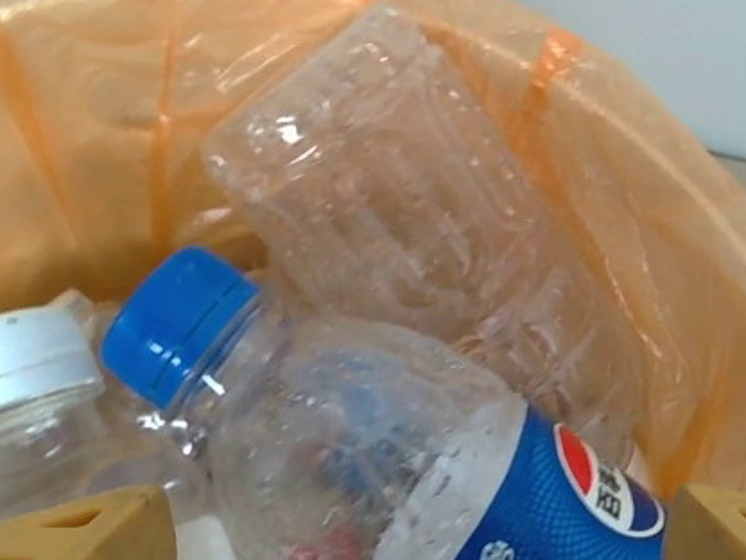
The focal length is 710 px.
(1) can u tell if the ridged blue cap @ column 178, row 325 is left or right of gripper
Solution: The ridged blue cap @ column 178, row 325? left.
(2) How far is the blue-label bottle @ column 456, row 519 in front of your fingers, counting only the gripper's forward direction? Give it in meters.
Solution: The blue-label bottle @ column 456, row 519 is 0.017 m ahead.
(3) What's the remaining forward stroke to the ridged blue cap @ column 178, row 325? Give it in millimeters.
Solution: Roughly 40 mm.
